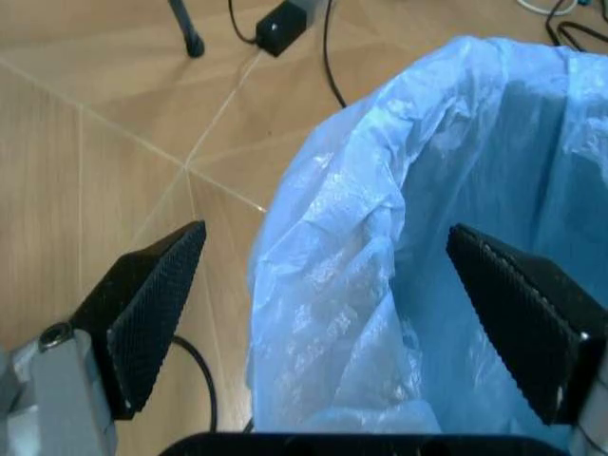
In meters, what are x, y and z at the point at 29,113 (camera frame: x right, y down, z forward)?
(-0.430, -0.137, 0.478)

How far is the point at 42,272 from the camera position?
0.376m

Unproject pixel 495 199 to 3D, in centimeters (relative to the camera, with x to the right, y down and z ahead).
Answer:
(15.5, -1.8, 24.5)

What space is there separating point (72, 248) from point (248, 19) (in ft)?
1.467

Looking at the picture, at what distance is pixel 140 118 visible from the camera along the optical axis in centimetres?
49.0

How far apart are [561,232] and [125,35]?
686 millimetres

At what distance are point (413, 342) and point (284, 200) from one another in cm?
25.0

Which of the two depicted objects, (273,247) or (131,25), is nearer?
(273,247)

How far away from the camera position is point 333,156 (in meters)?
0.145

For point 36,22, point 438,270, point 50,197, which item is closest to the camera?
point 438,270

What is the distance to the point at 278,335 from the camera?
11.8cm

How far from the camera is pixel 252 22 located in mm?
615

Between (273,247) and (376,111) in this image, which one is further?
(376,111)

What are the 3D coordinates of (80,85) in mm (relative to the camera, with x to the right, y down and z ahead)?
(-375, -182, 510)

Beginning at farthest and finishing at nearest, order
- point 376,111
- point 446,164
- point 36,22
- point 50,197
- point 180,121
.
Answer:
point 36,22 > point 180,121 > point 50,197 > point 446,164 > point 376,111

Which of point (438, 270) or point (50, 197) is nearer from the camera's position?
point (438, 270)

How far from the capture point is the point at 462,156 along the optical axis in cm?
21.7

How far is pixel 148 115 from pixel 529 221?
0.516 m

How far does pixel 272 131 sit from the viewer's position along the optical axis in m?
0.498

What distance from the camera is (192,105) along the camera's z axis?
509 mm

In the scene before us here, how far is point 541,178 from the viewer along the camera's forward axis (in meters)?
0.219

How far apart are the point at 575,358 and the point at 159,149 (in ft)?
1.639

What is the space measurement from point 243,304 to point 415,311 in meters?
0.201
